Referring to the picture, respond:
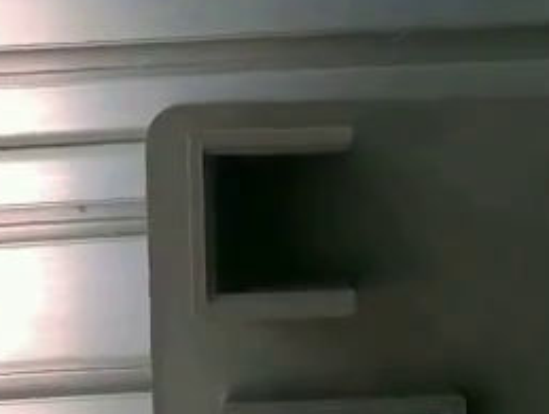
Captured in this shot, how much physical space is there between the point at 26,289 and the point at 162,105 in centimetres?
5.8

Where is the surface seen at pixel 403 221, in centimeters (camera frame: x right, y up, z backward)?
(3.2, -0.4, -20.6)

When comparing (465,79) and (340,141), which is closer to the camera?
(340,141)

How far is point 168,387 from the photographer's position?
0.209 m

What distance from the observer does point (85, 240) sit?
21.3 centimetres

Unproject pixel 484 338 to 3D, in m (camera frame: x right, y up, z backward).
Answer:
(0.052, -0.033, -0.207)

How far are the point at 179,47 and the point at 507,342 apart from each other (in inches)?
4.35

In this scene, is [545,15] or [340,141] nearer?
[340,141]

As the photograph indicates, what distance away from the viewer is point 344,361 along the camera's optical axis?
0.680 ft

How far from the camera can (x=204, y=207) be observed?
0.170 metres

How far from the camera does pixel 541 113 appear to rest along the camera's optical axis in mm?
205

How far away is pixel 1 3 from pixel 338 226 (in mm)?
101

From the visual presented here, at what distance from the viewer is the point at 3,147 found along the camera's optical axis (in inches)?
8.44

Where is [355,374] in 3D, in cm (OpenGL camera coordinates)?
(2.0, -4.1, -20.7)

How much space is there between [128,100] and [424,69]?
0.247 ft

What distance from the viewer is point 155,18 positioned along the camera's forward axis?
0.693 feet

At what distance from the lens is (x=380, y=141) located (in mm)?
206

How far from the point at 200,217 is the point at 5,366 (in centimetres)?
8.0

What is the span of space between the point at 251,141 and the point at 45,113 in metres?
0.068

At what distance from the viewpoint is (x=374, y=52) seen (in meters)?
0.211
